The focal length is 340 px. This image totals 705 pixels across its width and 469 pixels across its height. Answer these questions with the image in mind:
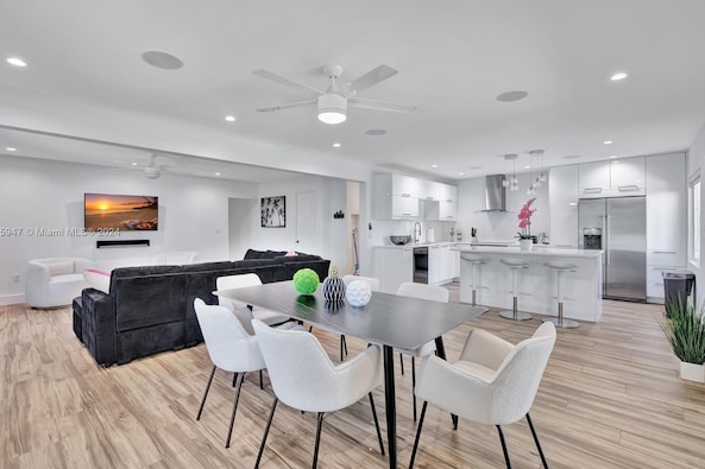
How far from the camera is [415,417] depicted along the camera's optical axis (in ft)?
7.78

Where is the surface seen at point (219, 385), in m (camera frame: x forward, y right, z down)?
(2.87, -1.12, 1.26)

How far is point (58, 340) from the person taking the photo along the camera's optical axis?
3.99 metres

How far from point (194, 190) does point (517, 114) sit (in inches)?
280

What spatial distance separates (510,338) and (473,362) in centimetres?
220

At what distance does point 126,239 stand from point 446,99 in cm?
690

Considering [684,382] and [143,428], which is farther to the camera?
[684,382]

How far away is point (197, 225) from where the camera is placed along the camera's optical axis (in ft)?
27.1

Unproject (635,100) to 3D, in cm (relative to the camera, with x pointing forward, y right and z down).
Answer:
(333, 271, -129)

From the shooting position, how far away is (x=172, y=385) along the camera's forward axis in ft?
9.38

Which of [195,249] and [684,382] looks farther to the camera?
[195,249]

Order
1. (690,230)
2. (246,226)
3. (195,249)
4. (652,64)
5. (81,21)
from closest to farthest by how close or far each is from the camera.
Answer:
(81,21)
(652,64)
(690,230)
(195,249)
(246,226)

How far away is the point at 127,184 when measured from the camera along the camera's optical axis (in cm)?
710

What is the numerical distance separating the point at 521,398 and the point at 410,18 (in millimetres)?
2112

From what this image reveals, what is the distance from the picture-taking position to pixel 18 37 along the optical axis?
2163 millimetres

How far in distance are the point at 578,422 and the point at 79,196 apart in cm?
816

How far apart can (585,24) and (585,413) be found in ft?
8.33

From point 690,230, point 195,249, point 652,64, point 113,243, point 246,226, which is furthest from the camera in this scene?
point 246,226

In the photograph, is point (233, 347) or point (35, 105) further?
point (35, 105)

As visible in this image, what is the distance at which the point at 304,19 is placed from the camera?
200 centimetres

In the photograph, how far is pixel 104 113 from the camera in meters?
3.43

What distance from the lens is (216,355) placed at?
2.21 m

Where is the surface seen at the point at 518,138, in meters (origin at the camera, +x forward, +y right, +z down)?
(4.72, 2.27, -1.31)
